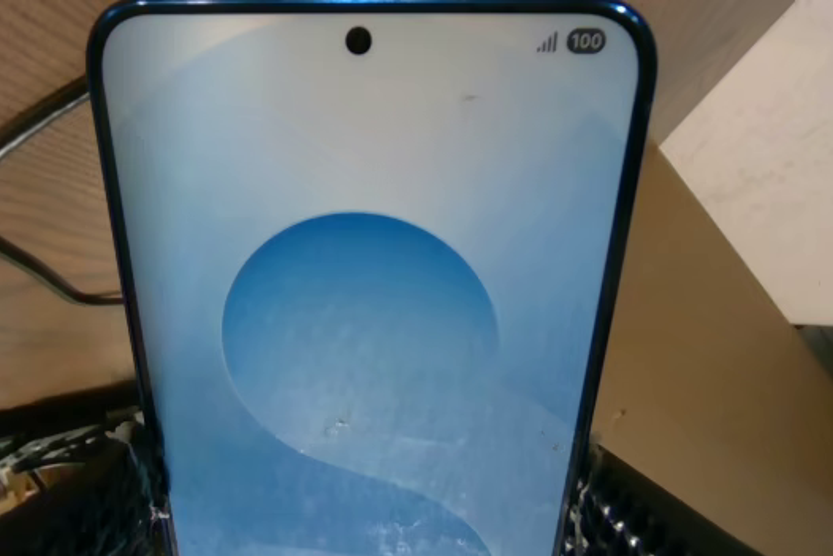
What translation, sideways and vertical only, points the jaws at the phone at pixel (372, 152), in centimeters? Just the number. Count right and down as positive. (+0.2, -5.7)
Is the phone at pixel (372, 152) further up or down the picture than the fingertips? up
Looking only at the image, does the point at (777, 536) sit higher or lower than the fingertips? lower
